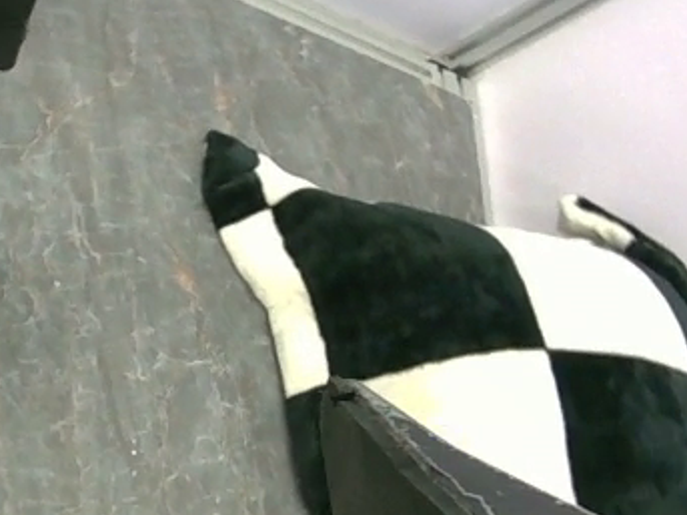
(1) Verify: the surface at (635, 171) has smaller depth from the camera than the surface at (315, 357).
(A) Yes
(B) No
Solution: B
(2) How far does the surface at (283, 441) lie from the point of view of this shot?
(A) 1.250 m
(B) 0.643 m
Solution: B
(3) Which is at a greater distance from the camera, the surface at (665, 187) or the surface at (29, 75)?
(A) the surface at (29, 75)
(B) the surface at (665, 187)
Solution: B
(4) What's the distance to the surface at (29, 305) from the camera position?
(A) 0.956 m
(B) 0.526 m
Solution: B
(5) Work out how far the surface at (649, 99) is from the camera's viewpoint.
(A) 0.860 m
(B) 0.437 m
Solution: A
